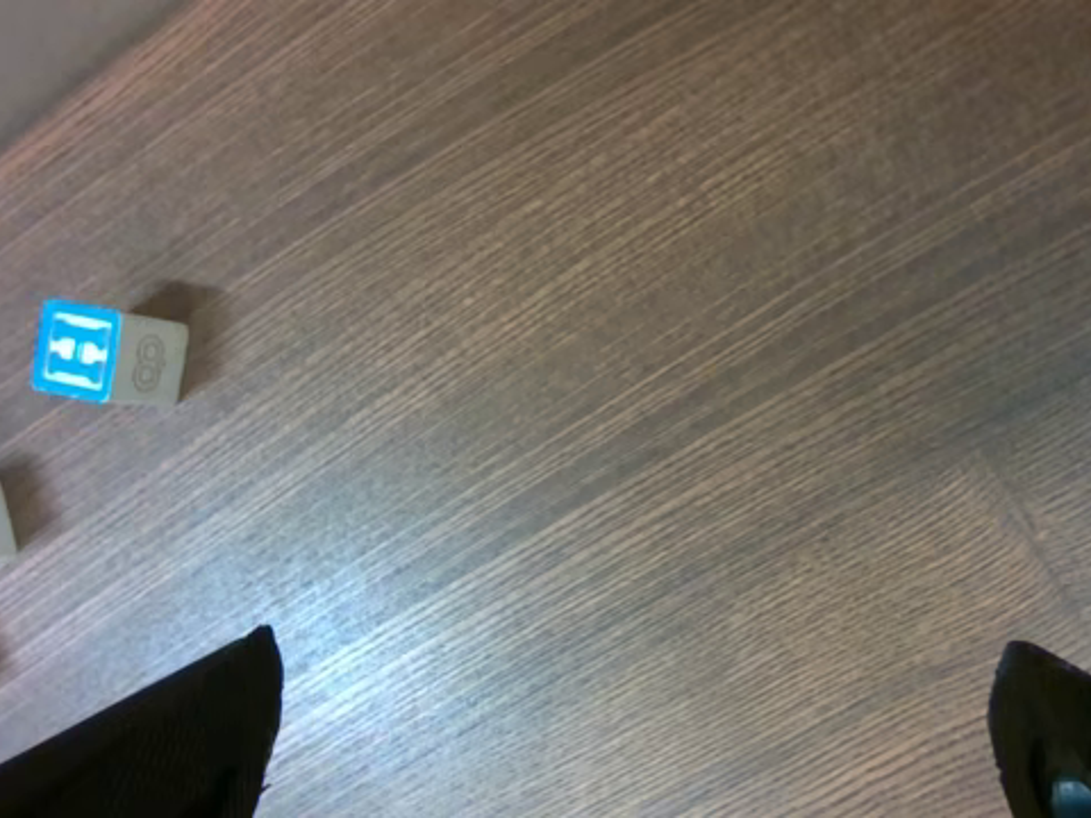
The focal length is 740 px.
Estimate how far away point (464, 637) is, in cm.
24.6
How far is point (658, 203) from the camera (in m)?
0.242
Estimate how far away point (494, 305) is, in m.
0.249
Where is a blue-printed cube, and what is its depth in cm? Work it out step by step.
Pixel: (110, 353)
Endpoints: (103, 401), (117, 311)
Apparent span = sqrt((117 - 103)^2 + (401 - 311)^2) = 91 px
Actual span: about 3.0 cm
Depth = focal length * actual span / apparent span = 740 * 3.0 / 91 = 24.4 cm
